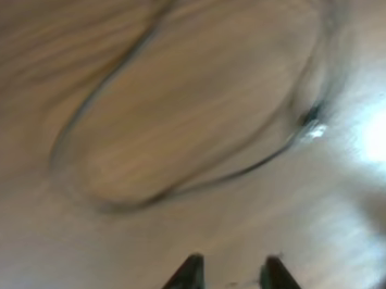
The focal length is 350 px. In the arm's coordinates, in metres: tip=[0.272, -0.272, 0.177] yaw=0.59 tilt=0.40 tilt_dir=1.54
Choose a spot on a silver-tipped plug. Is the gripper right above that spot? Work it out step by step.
Silver-tipped plug: at (311, 126)
Going straight down, the gripper lands at: (182, 159)
Error right in the image ≈ 0.109 m
Error up in the image ≈ 0.024 m
Image right, in the arm's axes = (cos(yaw), sin(yaw)) = (cos(0.59), sin(0.59)) = (0.831, 0.556)
Image up, in the arm's axes = (-sin(yaw), cos(yaw)) = (-0.556, 0.831)
Move = error right × image right + error up × image up = 0.109 × (0.831, 0.556) + 0.024 × (-0.556, 0.831) = (0.077, 0.081) m
Goal = tip + move = (0.272, -0.272) + (0.077, 0.081) = (0.349, -0.191) m
Distance to move = √(0.077² + 0.081²) = 0.112 m
Lined up (within 0.02 m)? 0.112 ≥ 0.02, so no
